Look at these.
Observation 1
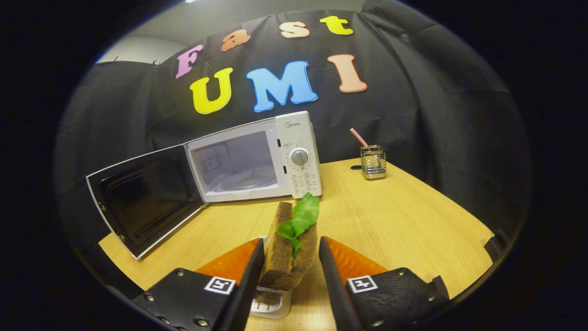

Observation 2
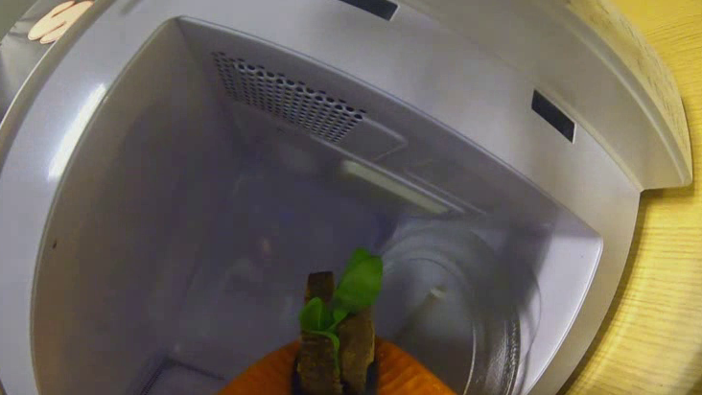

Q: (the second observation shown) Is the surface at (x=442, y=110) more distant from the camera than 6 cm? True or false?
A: true
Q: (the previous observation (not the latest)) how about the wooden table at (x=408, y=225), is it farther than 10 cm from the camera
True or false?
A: true
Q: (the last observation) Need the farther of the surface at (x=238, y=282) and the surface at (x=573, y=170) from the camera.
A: surface at (x=238, y=282)
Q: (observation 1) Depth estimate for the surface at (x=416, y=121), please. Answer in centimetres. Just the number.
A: 61.1
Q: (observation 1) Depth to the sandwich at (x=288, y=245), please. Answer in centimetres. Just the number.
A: 11.6
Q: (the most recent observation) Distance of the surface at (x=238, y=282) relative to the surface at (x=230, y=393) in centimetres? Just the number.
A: 18.6
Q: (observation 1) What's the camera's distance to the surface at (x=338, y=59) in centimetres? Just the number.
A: 66.8
